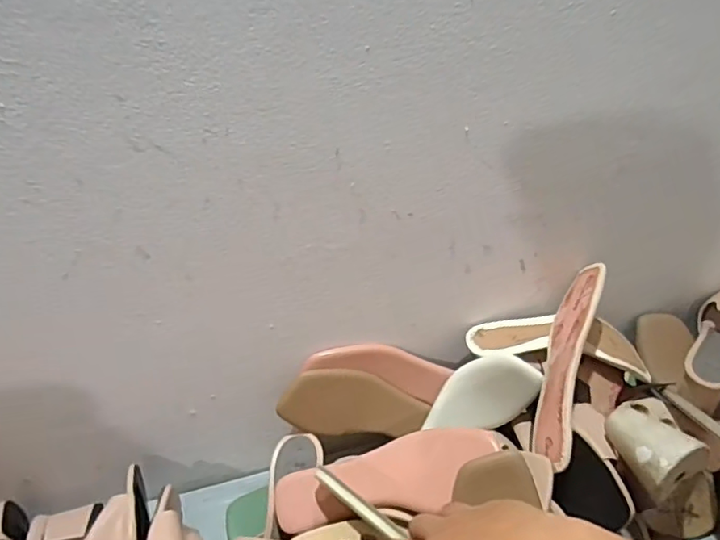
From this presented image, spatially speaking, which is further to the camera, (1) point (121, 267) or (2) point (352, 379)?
(2) point (352, 379)

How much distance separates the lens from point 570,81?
1.723ft

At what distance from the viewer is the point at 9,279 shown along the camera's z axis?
504mm

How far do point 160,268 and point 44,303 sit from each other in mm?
103

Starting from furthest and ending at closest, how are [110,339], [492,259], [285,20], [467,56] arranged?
[492,259] → [110,339] → [467,56] → [285,20]

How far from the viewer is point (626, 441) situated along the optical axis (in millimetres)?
497

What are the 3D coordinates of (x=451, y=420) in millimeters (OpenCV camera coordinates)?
(108, 175, 644)

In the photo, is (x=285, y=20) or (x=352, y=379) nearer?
(x=285, y=20)

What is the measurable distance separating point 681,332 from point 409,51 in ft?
1.730

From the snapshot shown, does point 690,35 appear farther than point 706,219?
No

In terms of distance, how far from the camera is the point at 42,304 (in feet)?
1.720

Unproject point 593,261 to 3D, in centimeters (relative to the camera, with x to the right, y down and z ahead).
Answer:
(28.3, -1.0, 65.6)

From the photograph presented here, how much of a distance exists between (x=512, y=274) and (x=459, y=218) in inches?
4.51

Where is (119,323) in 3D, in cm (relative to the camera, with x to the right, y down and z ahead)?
(-22.8, 5.1, 55.4)

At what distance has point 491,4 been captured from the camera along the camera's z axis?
0.467 meters

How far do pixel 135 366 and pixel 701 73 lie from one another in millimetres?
649

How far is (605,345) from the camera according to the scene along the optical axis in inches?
25.18

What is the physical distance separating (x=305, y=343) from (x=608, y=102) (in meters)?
0.402

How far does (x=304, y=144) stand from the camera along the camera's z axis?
498 millimetres

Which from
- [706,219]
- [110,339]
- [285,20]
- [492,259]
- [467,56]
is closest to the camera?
[285,20]

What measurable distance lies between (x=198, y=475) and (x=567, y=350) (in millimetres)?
454

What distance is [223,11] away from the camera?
426 mm

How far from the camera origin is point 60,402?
59.1cm
